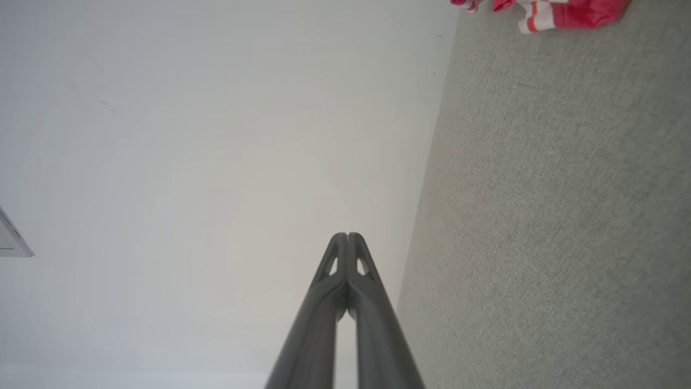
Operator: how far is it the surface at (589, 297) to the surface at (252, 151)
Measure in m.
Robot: Around 0.577 metres.
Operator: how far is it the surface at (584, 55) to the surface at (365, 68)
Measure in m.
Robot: Around 0.466 metres.
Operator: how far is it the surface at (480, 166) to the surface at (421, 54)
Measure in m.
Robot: Around 0.419 metres.
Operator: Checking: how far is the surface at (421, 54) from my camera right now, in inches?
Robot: Around 20.8 inches.
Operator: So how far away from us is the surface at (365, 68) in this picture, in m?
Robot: Around 0.536 metres.
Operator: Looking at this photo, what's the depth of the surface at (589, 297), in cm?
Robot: Around 12.9 centimetres.
